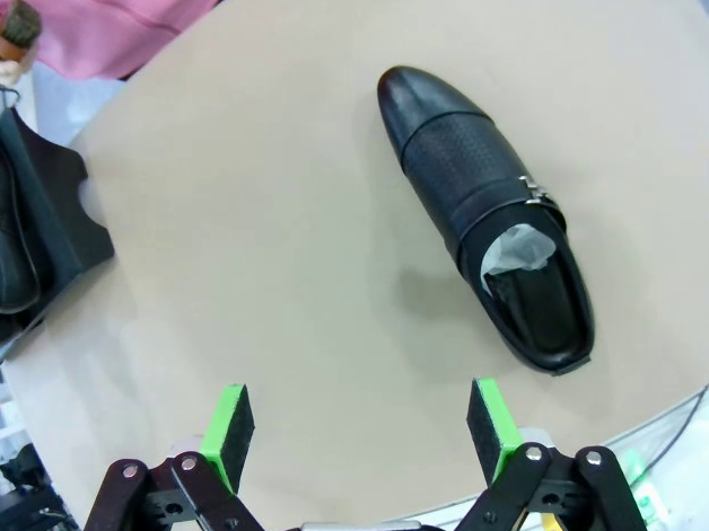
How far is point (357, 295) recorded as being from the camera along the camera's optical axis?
0.369 m

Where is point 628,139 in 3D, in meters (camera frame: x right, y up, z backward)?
(0.240, 0.113, -0.292)

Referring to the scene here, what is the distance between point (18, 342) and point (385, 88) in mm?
714

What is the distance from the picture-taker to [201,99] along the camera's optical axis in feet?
1.309

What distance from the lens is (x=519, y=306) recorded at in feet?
0.850

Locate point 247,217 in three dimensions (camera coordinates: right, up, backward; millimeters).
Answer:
(-105, 48, -393)

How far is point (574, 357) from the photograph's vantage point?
237 mm

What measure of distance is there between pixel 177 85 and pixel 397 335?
364 millimetres

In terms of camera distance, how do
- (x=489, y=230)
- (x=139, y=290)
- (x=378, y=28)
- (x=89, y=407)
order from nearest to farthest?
1. (x=489, y=230)
2. (x=378, y=28)
3. (x=139, y=290)
4. (x=89, y=407)

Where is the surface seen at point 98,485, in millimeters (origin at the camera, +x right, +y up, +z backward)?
(-421, -359, -510)

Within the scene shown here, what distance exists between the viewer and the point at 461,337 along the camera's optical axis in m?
0.346

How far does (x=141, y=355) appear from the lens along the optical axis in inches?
17.61

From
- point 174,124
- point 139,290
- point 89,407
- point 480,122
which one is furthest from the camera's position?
point 89,407

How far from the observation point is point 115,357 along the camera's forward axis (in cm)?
46.2

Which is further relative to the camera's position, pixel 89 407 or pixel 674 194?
pixel 89 407

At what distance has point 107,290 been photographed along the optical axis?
456mm

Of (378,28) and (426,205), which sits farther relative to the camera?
(378,28)

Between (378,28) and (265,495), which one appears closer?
(378,28)

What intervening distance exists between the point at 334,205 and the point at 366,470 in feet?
0.867

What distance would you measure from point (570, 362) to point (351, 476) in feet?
0.847

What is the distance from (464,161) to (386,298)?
143mm

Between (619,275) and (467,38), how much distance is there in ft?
0.819

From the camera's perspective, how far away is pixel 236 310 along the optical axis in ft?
1.326
